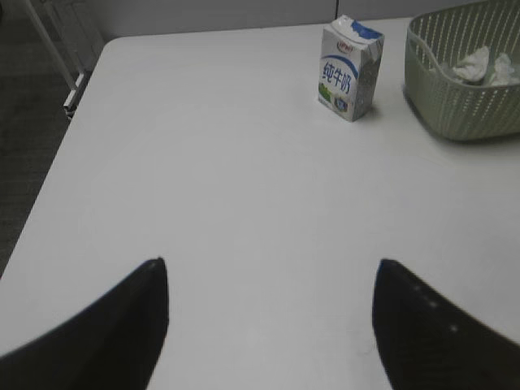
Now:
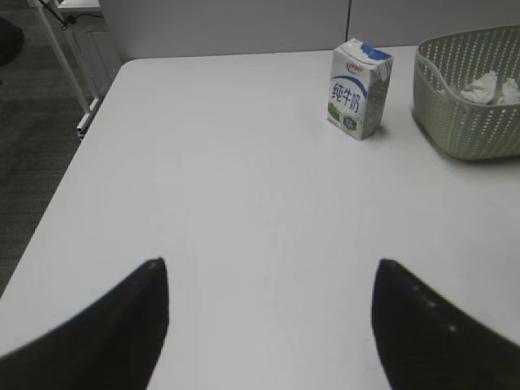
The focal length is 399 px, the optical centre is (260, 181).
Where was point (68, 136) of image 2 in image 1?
[56, 114]
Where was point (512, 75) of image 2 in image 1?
[505, 50]
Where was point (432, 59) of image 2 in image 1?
[424, 36]
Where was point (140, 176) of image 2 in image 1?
[129, 164]
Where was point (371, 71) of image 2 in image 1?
[362, 52]
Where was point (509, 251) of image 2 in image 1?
[499, 233]
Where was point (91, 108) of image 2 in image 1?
[77, 84]
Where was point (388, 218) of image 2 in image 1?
[380, 202]
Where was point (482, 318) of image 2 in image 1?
[471, 300]
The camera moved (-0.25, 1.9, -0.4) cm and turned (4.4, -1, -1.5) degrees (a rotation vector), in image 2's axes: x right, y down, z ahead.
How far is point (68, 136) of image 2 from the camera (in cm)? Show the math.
Match in image 1: (56, 114)
Lens distortion: small
With the camera's turn undone = (56, 114) rotated by (-4.4, 1, 1.5) degrees = (68, 140)
Shift in y = 140 − 136 = 4 px, too small to triangulate
Estimated depth ≈ 159.7 cm
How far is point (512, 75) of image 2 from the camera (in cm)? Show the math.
Match in image 1: (505, 50)
Lens distortion: small
With the camera's turn undone = (505, 50) rotated by (-4.4, 1, 1.5) degrees = (512, 88)
Shift in y = 88 − 75 = 13 px
Pixels from centre = 88 − 181 = -93 px
Depth = (focal length × move down − pixels from centre × move ahead) ÷ shift = (399 × 1.9 − (-93) × (-0.4)) ÷ 13 = (758.1 − 37.2) ÷ 13 = 720.9 ÷ 13 = 55.5 cm
